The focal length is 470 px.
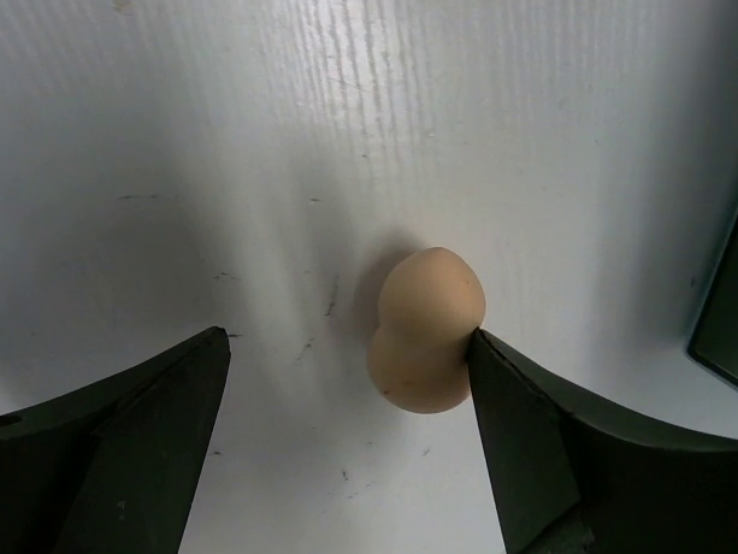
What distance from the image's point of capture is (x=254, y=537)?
0.200 meters

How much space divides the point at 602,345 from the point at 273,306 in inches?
5.73

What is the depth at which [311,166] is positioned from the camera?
146 mm

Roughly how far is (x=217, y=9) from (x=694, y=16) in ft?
0.501

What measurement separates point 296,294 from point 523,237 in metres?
0.086

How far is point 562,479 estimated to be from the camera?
0.078m

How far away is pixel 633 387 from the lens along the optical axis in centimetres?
22.5

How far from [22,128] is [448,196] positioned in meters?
0.125

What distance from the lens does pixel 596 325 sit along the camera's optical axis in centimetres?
20.3

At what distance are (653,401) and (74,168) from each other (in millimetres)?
263

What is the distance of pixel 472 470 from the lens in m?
0.219

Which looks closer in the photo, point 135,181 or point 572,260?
point 135,181

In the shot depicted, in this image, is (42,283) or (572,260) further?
(572,260)

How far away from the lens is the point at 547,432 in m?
0.086

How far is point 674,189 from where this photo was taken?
184mm

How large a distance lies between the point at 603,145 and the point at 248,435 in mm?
169

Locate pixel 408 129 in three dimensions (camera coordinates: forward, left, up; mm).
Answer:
(149, -12, 46)

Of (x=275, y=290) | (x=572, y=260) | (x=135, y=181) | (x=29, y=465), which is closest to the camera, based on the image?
(x=29, y=465)

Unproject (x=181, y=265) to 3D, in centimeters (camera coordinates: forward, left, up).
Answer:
(14.7, 5.9, 0.4)

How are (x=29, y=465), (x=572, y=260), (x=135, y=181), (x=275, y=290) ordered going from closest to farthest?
1. (x=29, y=465)
2. (x=135, y=181)
3. (x=275, y=290)
4. (x=572, y=260)

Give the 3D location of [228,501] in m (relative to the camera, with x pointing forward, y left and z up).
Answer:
(0.189, 0.057, -0.092)

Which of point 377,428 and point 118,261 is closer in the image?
point 118,261

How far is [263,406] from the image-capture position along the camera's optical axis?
0.175 meters
